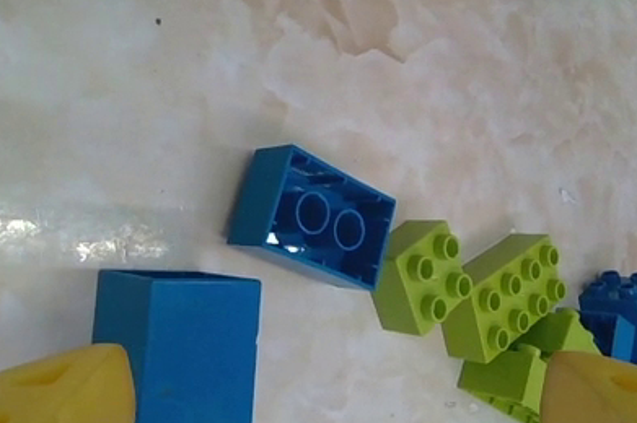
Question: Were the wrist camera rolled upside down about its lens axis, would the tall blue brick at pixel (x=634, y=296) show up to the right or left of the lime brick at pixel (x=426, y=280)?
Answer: Left

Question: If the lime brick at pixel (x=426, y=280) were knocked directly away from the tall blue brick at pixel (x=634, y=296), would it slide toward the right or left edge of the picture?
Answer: Left

